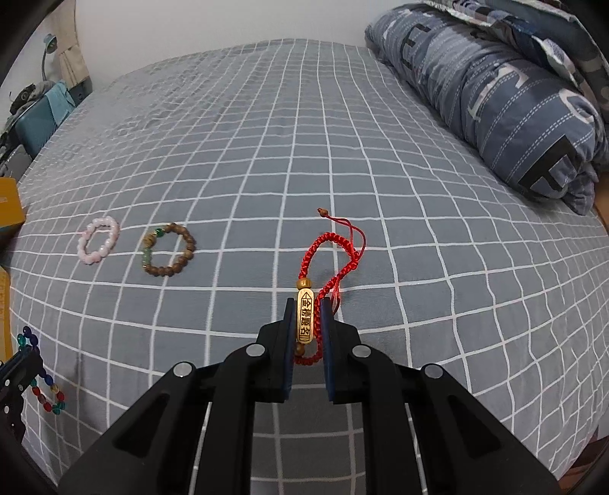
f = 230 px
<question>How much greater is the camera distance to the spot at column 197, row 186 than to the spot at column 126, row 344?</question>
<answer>11.3 centimeters.</answer>
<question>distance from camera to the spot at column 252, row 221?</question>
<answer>21.9 centimeters.</answer>
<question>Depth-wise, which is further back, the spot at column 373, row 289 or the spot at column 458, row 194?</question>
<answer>The spot at column 458, row 194.</answer>
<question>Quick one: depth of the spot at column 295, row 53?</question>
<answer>60.1 centimeters.</answer>
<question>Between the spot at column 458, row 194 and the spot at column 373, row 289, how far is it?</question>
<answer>18.8 centimeters.</answer>
